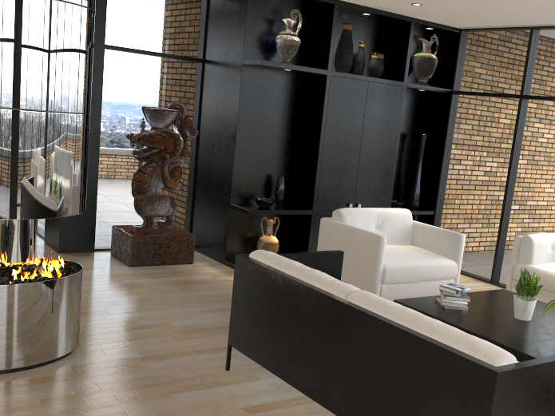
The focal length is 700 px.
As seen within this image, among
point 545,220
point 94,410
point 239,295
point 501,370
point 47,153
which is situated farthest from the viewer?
point 545,220

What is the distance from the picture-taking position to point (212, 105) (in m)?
7.48

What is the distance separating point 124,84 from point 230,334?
375 cm

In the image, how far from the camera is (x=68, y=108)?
13.4 feet

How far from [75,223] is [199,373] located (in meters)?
3.29

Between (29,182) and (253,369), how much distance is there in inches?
68.6

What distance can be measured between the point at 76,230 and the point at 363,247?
306 centimetres

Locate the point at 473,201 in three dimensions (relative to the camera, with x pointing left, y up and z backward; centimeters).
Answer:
(-222, 7, -786)

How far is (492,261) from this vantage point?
7626 millimetres

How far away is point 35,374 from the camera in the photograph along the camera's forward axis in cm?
409

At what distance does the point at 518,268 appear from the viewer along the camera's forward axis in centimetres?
618

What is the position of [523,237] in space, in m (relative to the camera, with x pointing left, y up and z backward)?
(-2.20, -0.26, -6.17)

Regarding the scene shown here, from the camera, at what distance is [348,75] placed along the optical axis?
7.25 metres

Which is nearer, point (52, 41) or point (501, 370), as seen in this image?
point (501, 370)

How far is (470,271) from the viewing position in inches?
310

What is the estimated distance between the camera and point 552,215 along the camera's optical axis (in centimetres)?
700

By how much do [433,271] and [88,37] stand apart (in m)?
3.27

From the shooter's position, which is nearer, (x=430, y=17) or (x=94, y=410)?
(x=94, y=410)

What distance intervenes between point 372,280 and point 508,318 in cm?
112

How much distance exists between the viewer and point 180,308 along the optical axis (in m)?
5.62

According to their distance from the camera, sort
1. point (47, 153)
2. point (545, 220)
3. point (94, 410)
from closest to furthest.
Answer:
point (94, 410), point (47, 153), point (545, 220)

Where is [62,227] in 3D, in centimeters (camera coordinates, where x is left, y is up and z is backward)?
(209, -20, -705)
